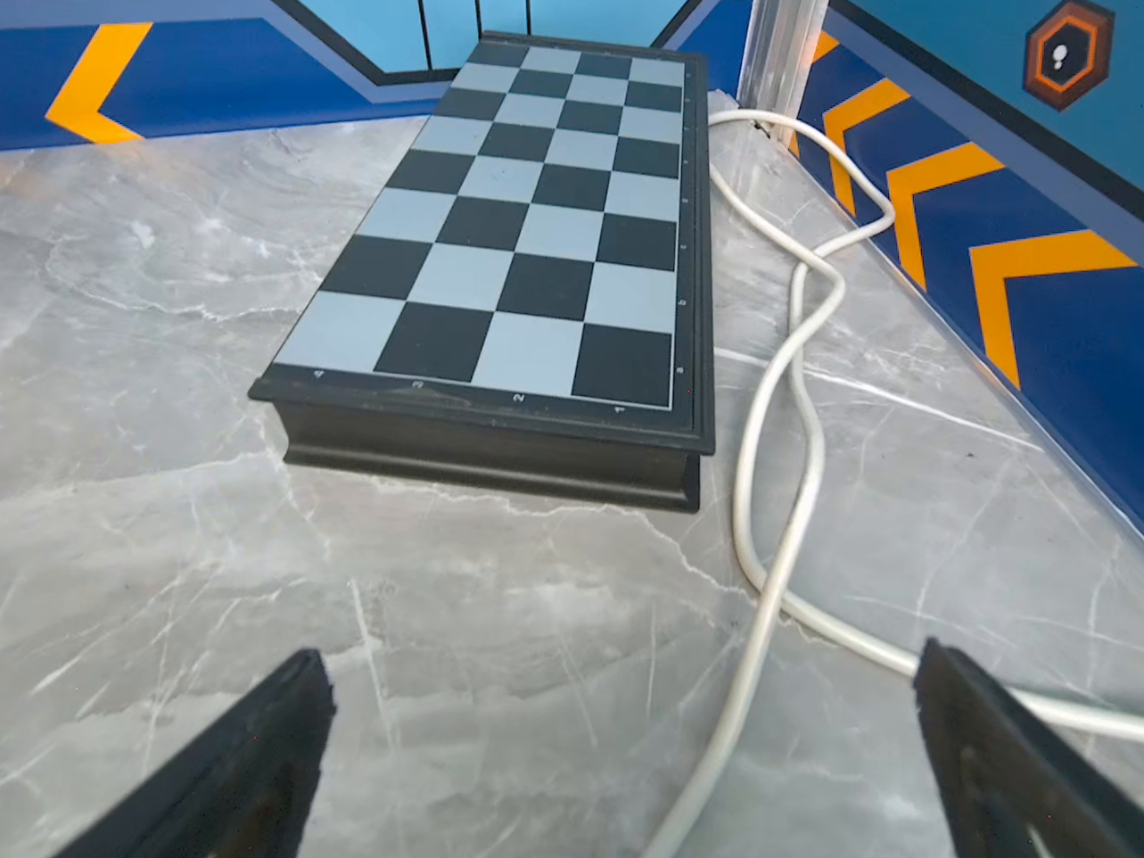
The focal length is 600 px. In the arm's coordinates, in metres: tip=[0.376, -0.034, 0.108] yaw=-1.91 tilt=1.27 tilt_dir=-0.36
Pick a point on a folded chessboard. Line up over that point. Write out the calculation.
Folded chessboard: pixel (530, 235)
Where the gripper would land: (607, 816)
Offset right in the image ≈ -0.042 m
Offset up in the image ≈ 0.192 m
Image right, in the arm's axes = (cos(yaw), sin(yaw)) = (cos(-1.91), sin(-1.91)) = (-0.333, -0.943)
Image up, in the arm's axes = (-sin(yaw), cos(yaw)) = (0.943, -0.333)
Move = offset right * image right + offset up * image up = -0.042 * (-0.333, -0.943) + 0.192 * (0.943, -0.333) = (0.195, -0.024) m
Goal = tip + move = (0.376, -0.034) + (0.195, -0.024) = (0.571, -0.058) m
Distance to move = sqrt(0.195^2 + (-0.024)^2) = 0.196 m
Lined up already (within 0.02 m)? 0.196 >= 0.02, so no
